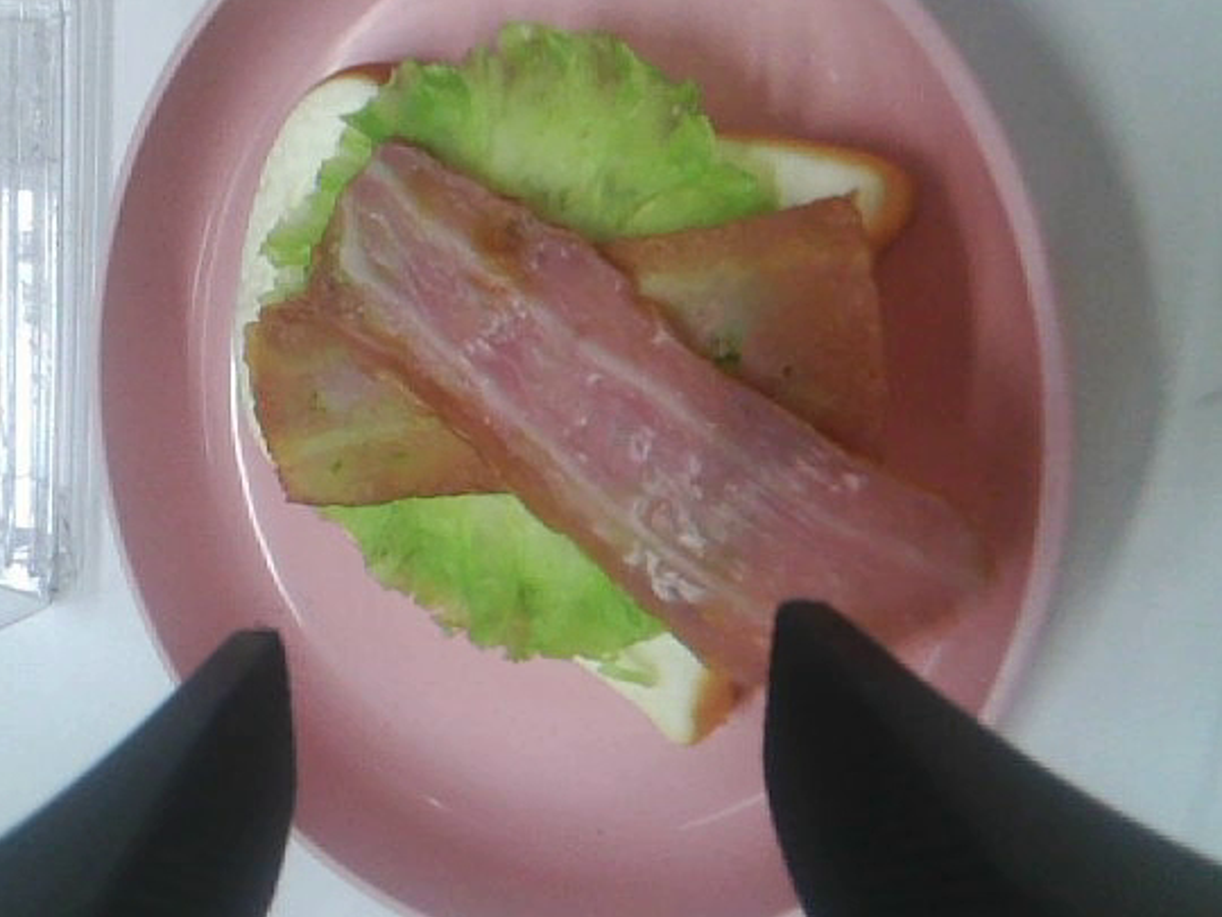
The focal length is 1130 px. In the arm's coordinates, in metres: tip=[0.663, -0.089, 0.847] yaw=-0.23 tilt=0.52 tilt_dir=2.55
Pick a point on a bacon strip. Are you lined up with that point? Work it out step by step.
Bacon strip: pixel (704, 496)
Spot straight below the gripper: (716, 521)
Offset right in the image: about -0.003 m
Offset up in the image: about 0.003 m
Image right, in the arm's axes = (cos(yaw), sin(yaw)) = (cos(-0.23), sin(-0.23)) = (0.974, -0.228)
Image up, in the arm's axes = (-sin(yaw), cos(yaw)) = (0.228, 0.974)
Move = offset right * image right + offset up * image up = -0.003 * (0.974, -0.228) + 0.003 * (0.228, 0.974) = (-0.002, 0.004) m
New position = tip + move = (0.663, -0.089) + (-0.002, 0.004) = (0.661, -0.085) m
Length of the move = sqrt((-0.002)^2 + 0.004^2) = 0.004 m
Lined up (within 0.02 m)? 0.004 < 0.02, so yes
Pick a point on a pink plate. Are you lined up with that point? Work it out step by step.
Pink plate: pixel (485, 791)
Spot straight below the gripper: (716, 521)
Offset right in the image: about -0.059 m
Offset up in the image: about -0.078 m
Image right, in the arm's axes = (cos(yaw), sin(yaw)) = (cos(-0.23), sin(-0.23)) = (0.974, -0.228)
Image up, in the arm's axes = (-sin(yaw), cos(yaw)) = (0.228, 0.974)
Move = offset right * image right + offset up * image up = -0.059 * (0.974, -0.228) + (-0.078) * (0.228, 0.974) = (-0.075, -0.063) m
New position = tip + move = (0.663, -0.089) + (-0.075, -0.063) = (0.588, -0.152) m
Length of the move = sqrt((-0.075)^2 + (-0.063)^2) = 0.098 m
Lined up (within 0.02 m)? 0.098 >= 0.02, so no
